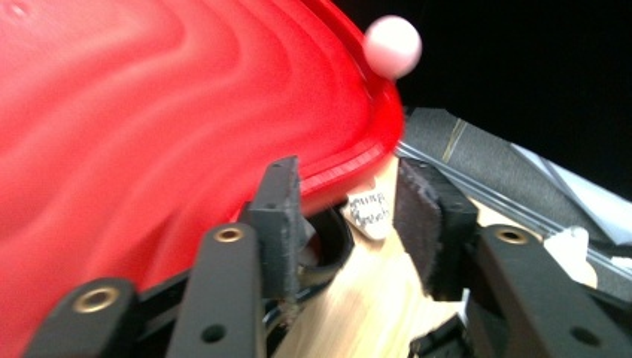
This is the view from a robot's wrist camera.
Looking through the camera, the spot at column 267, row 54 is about 0.184 m away.
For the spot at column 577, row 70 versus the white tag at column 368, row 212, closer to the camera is the white tag at column 368, row 212.
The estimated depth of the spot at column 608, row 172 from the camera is 1.260 m.
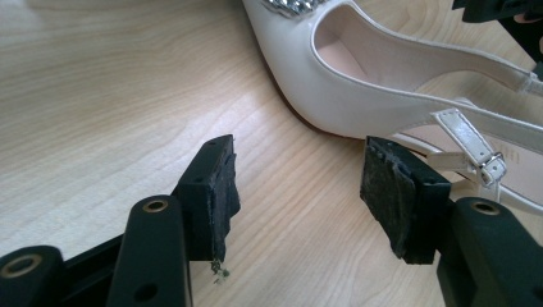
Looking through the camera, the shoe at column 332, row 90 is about 0.154 m away.
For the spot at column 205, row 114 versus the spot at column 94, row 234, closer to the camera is the spot at column 94, row 234.
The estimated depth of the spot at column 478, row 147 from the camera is 0.119 m.
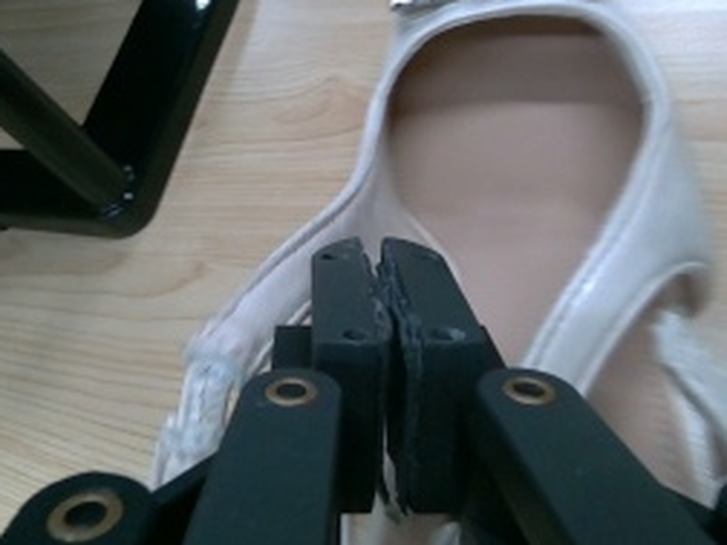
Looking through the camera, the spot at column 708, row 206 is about 0.168 m away.
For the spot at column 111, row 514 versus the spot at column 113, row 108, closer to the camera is the spot at column 111, row 514.
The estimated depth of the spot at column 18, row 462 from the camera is 0.189 m.
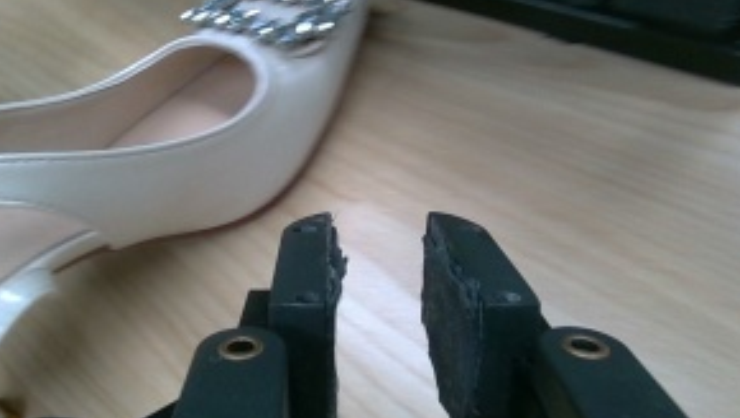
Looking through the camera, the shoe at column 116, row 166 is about 0.141 m away.
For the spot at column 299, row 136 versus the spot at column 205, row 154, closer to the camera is the spot at column 205, row 154.
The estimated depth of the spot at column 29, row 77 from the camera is 0.282 m.
